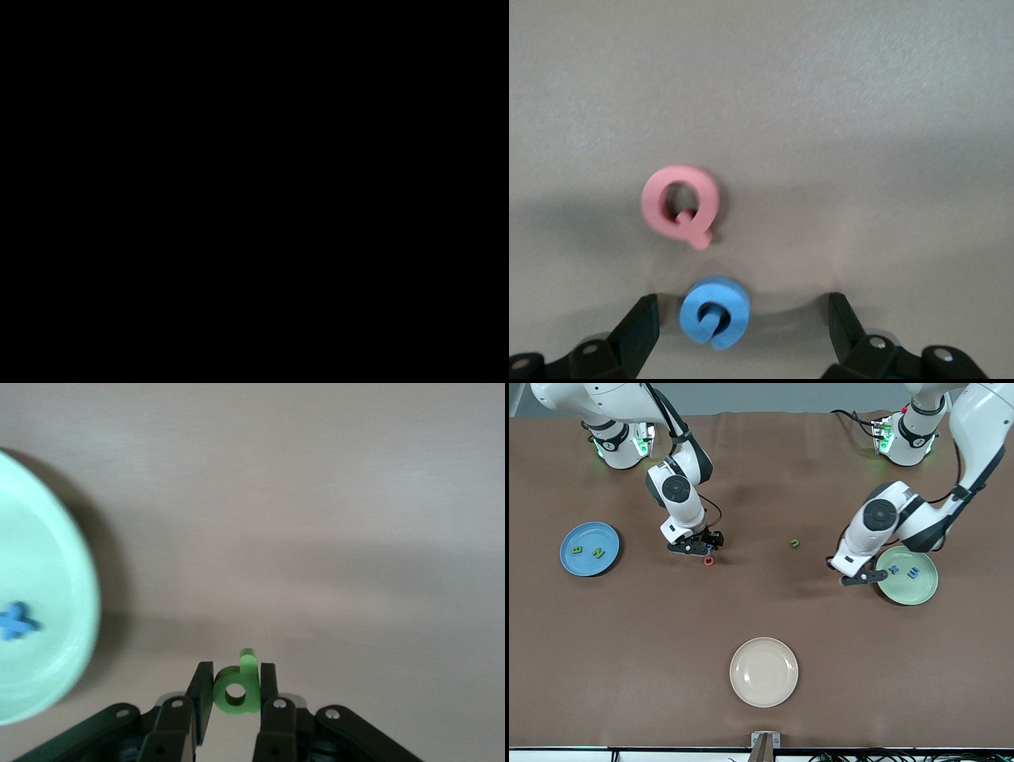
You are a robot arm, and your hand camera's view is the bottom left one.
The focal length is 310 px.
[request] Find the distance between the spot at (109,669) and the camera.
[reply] From the viewpoint of this photo, the spot at (109,669) is 23.5 cm away.
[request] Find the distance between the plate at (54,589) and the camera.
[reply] From the viewpoint of this photo, the plate at (54,589) is 21.7 cm away.
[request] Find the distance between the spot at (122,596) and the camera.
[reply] From the viewpoint of this photo, the spot at (122,596) is 22.3 cm away.
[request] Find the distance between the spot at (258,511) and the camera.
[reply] From the viewpoint of this photo, the spot at (258,511) is 21.0 cm away.
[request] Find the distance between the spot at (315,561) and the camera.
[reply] From the viewpoint of this photo, the spot at (315,561) is 21.7 cm away.
